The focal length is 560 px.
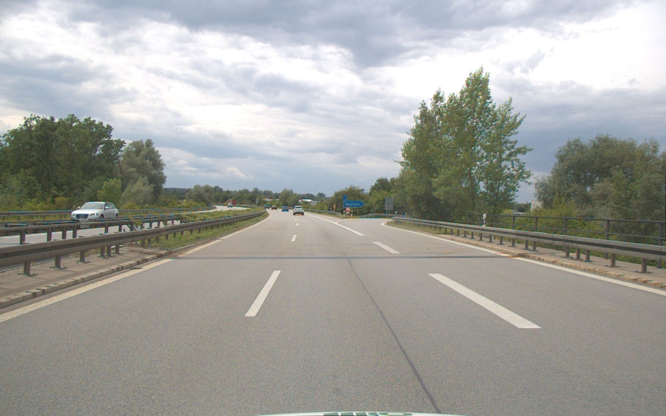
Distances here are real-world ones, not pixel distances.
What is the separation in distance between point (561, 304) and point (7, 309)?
341 inches

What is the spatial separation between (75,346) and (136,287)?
4.81 metres

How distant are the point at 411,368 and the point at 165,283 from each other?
7.62 m

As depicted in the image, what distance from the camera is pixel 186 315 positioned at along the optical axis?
8205mm

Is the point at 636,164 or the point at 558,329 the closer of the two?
the point at 558,329

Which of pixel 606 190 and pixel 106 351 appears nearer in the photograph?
pixel 106 351

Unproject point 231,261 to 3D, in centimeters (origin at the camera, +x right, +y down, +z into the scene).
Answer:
(-319, 162, 1663)

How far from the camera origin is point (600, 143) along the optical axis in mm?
68508

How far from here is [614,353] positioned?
593 cm

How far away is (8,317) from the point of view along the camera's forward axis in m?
8.08

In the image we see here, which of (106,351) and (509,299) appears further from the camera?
(509,299)

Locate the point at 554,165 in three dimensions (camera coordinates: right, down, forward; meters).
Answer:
(28.45, -4.97, 73.86)

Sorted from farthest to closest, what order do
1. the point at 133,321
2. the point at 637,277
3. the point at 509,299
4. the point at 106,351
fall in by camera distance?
the point at 637,277 → the point at 509,299 → the point at 133,321 → the point at 106,351

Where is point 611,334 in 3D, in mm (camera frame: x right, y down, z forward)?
(3357, 1527, 6902)

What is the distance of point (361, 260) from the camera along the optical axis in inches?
675

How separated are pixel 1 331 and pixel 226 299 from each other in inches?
136

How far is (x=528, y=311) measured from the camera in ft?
27.7

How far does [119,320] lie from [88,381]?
2935 mm

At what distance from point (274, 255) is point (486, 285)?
9.14 m

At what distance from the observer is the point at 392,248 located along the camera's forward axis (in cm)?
2191

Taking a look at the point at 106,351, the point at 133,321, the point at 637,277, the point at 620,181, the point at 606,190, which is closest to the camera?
the point at 106,351

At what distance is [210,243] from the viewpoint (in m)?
25.3

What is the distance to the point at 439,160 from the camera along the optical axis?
4047cm
